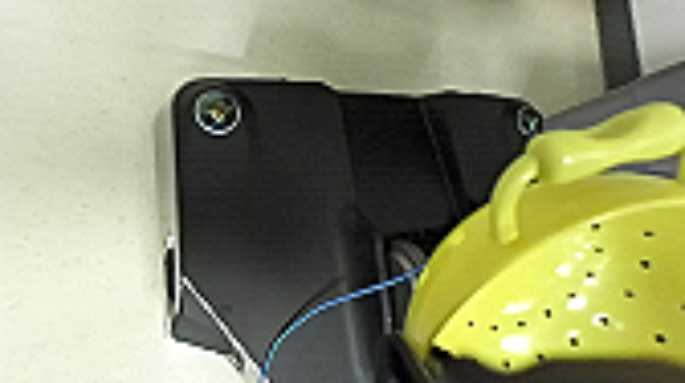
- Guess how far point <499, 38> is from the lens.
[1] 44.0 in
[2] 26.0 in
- 1
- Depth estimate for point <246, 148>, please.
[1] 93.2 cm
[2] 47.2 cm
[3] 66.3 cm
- 2
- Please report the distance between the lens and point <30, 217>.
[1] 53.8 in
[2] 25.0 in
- 2
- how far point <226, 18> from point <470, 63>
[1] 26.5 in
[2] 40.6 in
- 1
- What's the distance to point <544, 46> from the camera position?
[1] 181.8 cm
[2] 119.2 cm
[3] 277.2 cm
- 2
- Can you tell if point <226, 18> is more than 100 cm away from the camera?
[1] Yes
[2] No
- 2
